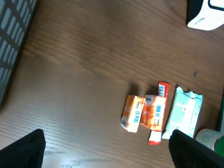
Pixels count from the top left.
What is the distance between the camera and the table at pixel [96, 56]?
Answer:
0.351m from the camera.
What is the distance between the camera and pixel [41, 26]?
Answer:
0.322m from the camera.
What is the distance between the camera and pixel [65, 158]?
Answer:
0.327m from the camera.
What is the distance between the camera and pixel [177, 78]?
Answer:
0.405m from the camera.
What is the distance between the camera and pixel [58, 146]?
Answer:
0.324m from the camera.
What is the distance between the camera and pixel [86, 136]?
Answer:
0.340m from the camera.
For this image, determine the depth of pixel [79, 32].
Answer:
Pixel [79, 32] sits about 0.342m away.
For this image, determine the depth of pixel [10, 136].
Answer:
The depth is 0.301m.
